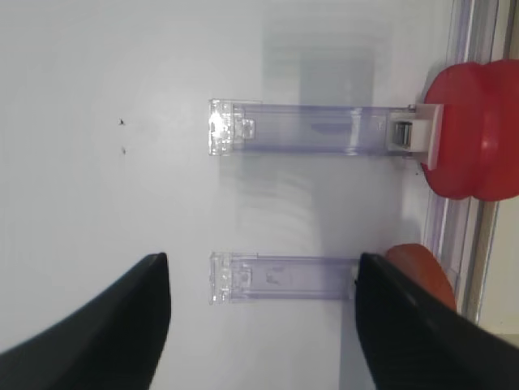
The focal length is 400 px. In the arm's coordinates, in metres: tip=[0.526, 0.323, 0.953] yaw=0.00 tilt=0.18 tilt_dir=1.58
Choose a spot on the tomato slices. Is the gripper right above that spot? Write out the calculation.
Tomato slices: pixel (470, 130)
Spot straight below the gripper: (259, 170)
Offset right in the picture ≈ 0.112 m
Offset up in the picture ≈ 0.034 m
Picture right, in the arm's axes = (cos(yaw), sin(yaw)) = (cos(0.00), sin(0.00)) = (1.000, 0.000)
Picture up, in the arm's axes = (-sin(yaw), cos(yaw)) = (0.000, 1.000)
Move = offset right × picture right + offset up × picture up = 0.112 × (1.000, 0.000) + 0.034 × (0.000, 1.000) = (0.112, 0.034) m
New position = tip + move = (0.526, 0.323) + (0.112, 0.034) = (0.638, 0.357) m
Distance to move = √(0.112² + 0.034²) = 0.117 m
Lined up (within 0.02 m)? 0.117 ≥ 0.02, so no
